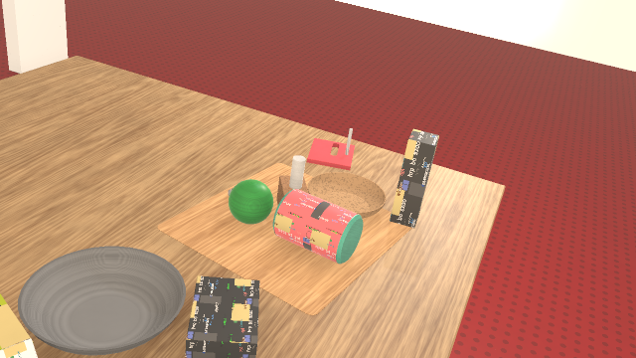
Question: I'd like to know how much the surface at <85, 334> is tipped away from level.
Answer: ~0 degrees

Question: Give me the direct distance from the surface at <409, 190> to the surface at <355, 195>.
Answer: ~4.4 in

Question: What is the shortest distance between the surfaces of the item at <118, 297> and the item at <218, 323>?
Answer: ~0.4 in

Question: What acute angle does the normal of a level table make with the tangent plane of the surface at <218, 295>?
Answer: ~90 degrees

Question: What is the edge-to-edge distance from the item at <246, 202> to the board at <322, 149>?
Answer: ~7.9 in

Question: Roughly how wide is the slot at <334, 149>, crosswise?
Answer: ~0.5 in

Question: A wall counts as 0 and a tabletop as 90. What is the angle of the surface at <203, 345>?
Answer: ~1 degree

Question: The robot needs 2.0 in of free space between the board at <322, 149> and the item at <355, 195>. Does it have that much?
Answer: Yep

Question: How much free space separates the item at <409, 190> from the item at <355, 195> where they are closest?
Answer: ~0.5 in

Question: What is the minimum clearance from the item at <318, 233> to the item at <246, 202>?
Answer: ~0.9 in

